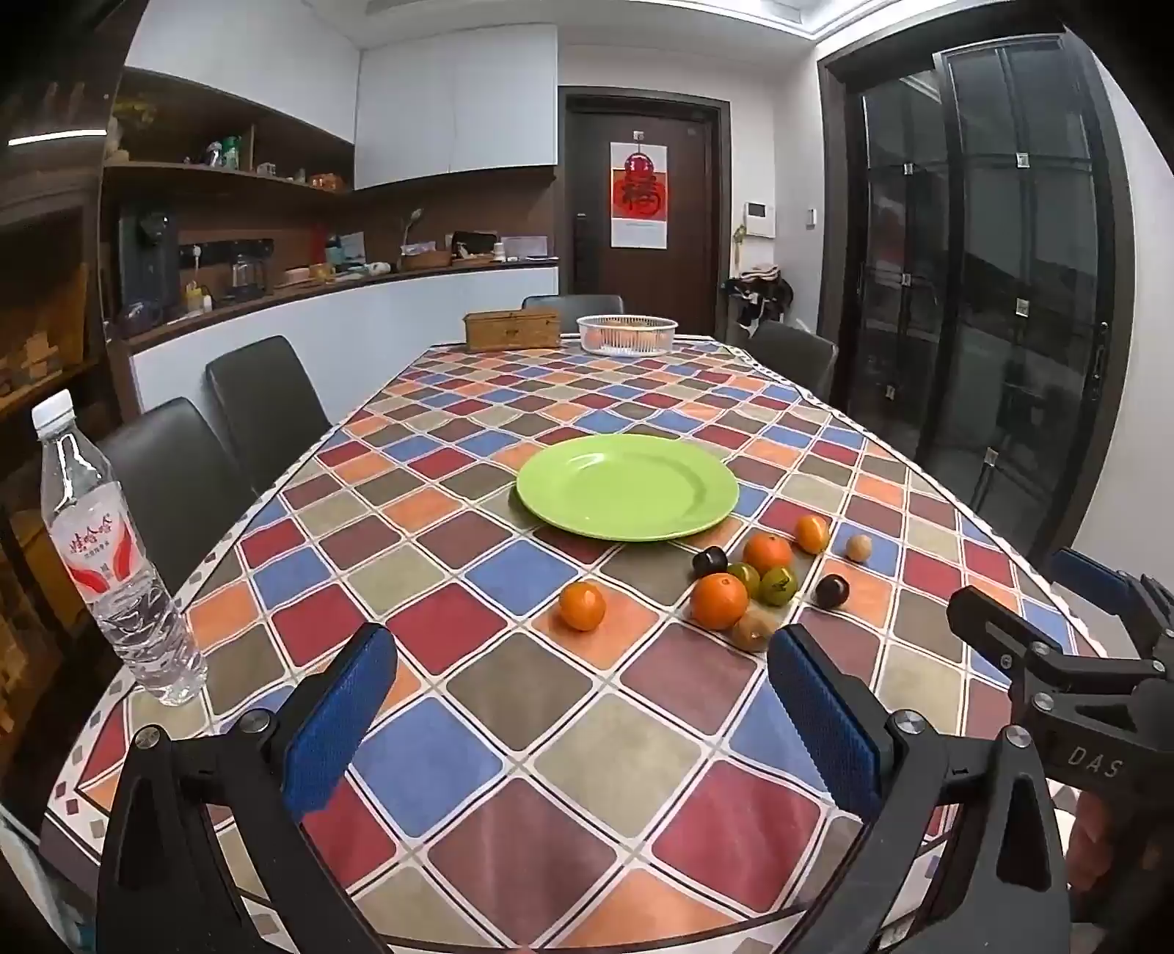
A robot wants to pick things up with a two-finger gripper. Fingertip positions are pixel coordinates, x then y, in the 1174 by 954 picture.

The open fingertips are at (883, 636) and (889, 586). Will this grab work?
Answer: No

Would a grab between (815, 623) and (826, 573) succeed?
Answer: Yes

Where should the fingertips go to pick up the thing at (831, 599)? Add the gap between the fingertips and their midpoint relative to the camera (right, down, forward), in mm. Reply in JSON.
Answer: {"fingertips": [[817, 579], [842, 620]], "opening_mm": 50, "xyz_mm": [191, 77, 307]}

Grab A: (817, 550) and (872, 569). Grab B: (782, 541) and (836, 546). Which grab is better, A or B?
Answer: B

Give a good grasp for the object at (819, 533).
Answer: [[781, 534], [836, 552]]

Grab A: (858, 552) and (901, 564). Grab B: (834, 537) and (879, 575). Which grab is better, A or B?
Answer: B

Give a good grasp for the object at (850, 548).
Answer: [[834, 549], [878, 563]]

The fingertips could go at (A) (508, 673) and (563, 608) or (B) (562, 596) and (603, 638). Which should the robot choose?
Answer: B

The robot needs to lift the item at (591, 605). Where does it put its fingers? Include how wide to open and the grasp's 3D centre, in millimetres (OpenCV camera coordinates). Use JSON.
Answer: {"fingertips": [[544, 617], [619, 616]], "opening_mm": 52, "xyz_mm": [-1, 80, 301]}

